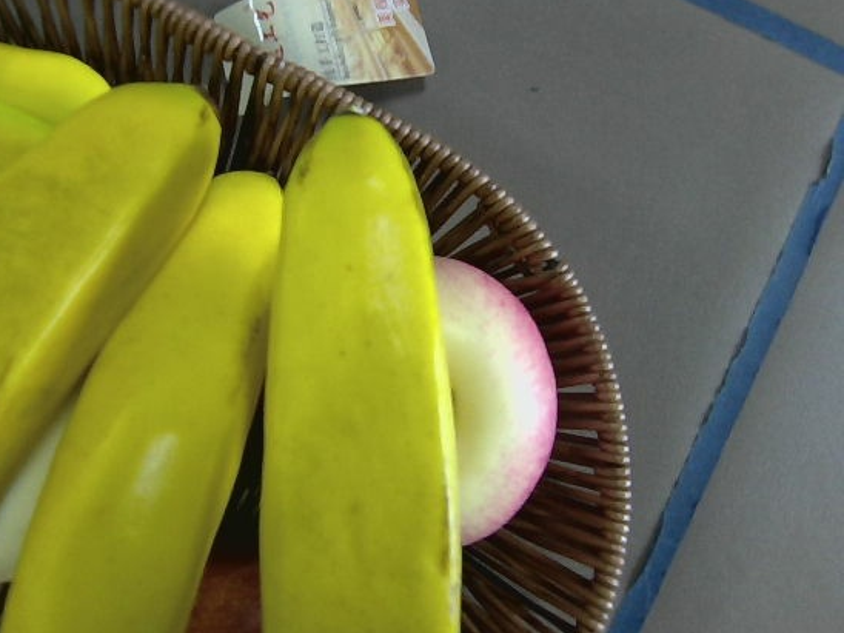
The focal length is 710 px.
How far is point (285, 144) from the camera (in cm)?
22.6
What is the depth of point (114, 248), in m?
0.154
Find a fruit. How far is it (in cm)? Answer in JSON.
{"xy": [502, 382], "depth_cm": 17.1}
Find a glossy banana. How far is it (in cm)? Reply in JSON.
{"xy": [359, 536], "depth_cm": 12.5}
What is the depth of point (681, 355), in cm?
25.1
